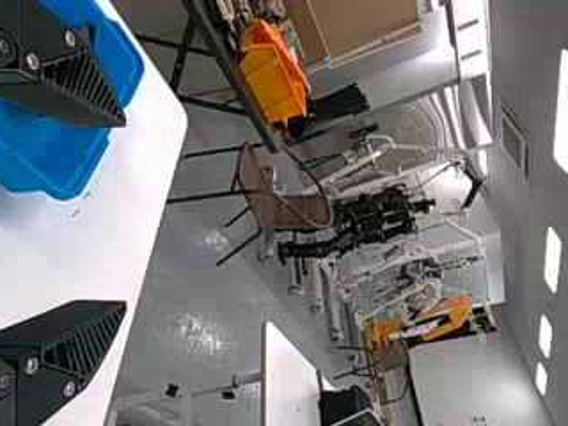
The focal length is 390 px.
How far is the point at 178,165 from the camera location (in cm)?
237.3

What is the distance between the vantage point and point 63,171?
401mm

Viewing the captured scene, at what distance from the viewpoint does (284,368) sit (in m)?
1.114

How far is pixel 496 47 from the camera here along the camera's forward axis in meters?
4.549

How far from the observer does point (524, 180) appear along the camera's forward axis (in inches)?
200.22

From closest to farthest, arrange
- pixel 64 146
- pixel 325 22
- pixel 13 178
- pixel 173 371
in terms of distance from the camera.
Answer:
pixel 13 178 < pixel 64 146 < pixel 173 371 < pixel 325 22

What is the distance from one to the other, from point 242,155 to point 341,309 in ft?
11.632

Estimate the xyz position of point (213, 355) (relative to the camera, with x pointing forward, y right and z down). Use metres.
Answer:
(2.131, -0.395, 0.800)

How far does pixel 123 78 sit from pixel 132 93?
44 mm

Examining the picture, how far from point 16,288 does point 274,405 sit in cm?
76.8

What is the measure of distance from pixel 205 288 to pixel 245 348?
54.7cm

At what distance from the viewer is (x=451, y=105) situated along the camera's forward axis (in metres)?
5.217

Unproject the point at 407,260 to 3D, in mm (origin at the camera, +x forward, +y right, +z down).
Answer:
(5161, 1602, 616)

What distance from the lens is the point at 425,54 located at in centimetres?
523.3

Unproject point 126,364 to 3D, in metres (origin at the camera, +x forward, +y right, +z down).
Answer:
(1.523, -0.640, 0.619)

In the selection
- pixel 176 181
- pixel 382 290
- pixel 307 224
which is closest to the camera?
pixel 307 224

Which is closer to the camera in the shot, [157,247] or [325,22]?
[157,247]

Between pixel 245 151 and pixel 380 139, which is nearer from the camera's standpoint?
pixel 245 151

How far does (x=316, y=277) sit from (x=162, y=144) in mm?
3791

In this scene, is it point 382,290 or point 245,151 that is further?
point 382,290

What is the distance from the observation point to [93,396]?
0.418 m

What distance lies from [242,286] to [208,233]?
48.2 centimetres

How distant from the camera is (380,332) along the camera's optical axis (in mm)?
6130
